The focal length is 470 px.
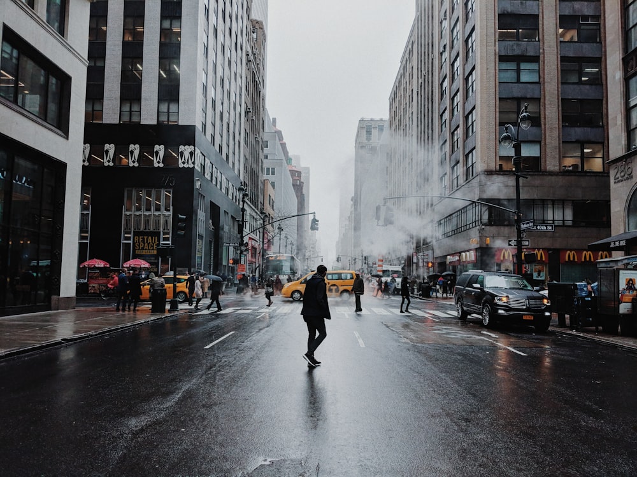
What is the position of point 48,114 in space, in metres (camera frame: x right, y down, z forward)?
(-10.76, -4.96, 18.81)

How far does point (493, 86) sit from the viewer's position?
37.8 m

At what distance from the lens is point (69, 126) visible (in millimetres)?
19984

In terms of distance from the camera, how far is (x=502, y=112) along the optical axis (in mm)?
38062

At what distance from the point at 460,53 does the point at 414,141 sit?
25.7m

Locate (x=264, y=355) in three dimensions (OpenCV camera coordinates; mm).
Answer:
(-1092, 2371, 9570)

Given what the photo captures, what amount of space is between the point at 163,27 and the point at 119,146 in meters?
10.2

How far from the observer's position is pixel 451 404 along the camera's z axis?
19.8ft

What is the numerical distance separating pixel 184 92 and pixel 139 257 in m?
13.4

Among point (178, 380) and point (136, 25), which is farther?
point (136, 25)

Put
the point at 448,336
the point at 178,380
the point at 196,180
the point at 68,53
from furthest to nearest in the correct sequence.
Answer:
the point at 196,180 → the point at 68,53 → the point at 448,336 → the point at 178,380

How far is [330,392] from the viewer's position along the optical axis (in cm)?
663

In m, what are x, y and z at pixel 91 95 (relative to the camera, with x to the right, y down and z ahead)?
(-17.99, -11.33, 37.38)

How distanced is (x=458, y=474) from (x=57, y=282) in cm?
1948

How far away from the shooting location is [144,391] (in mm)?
6582

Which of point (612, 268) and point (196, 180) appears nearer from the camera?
point (612, 268)

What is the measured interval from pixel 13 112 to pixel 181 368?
13.3 m

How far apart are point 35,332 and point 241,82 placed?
49.4 meters

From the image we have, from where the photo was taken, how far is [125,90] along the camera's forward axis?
3744cm

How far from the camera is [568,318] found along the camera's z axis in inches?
824

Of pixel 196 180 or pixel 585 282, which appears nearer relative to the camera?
pixel 585 282

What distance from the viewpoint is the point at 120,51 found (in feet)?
123

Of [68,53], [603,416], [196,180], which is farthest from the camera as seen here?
[196,180]
